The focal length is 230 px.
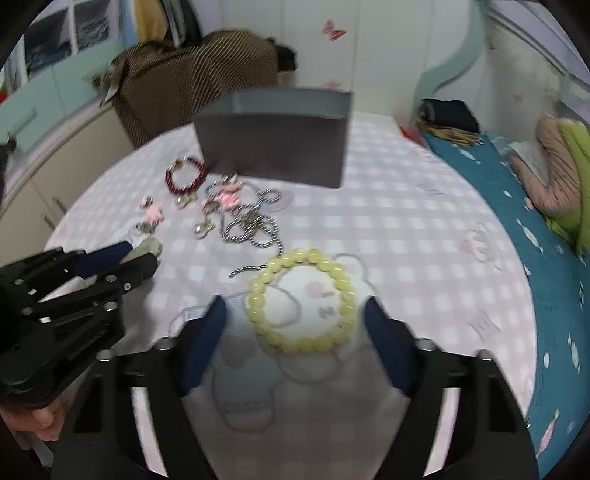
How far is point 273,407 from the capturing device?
9.5cm

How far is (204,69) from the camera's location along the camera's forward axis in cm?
46.3

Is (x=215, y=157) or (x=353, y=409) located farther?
(x=215, y=157)

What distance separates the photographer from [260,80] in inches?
27.71

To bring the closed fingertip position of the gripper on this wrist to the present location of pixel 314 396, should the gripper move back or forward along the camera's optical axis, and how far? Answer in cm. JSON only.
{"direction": "back", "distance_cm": 3.1}

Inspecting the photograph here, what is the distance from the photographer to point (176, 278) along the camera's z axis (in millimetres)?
145

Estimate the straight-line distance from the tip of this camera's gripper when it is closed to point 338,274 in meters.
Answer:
0.034

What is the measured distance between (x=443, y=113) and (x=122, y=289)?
4.124 feet

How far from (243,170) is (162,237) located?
3.85 inches

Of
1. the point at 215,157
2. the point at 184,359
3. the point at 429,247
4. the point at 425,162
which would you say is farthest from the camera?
the point at 425,162

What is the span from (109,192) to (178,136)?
0.143 m

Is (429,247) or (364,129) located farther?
(364,129)

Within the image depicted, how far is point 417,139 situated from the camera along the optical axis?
39.19 inches

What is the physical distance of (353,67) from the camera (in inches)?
37.28

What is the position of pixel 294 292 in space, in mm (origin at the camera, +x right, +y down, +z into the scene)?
(0, 32, 138)

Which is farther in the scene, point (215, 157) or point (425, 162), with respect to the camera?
point (425, 162)

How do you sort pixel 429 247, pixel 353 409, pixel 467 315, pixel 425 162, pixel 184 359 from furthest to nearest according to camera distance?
1. pixel 425 162
2. pixel 429 247
3. pixel 467 315
4. pixel 353 409
5. pixel 184 359

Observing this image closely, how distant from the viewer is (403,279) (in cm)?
14.0

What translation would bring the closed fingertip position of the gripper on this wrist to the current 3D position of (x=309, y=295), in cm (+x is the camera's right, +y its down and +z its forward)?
(0.8, -0.3, 0.7)

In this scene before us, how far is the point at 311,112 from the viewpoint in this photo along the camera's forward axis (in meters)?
0.230

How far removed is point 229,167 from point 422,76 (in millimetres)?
1299

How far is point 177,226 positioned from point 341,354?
161 mm

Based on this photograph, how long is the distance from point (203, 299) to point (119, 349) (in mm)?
77

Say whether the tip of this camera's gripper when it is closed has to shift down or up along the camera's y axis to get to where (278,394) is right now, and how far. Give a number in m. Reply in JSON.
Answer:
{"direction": "down", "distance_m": 0.044}

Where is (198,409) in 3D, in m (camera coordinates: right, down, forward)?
(-0.053, 0.093, 0.091)

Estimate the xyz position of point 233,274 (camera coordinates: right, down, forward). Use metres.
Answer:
(-0.041, 0.022, 0.147)

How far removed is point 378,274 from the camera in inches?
5.63
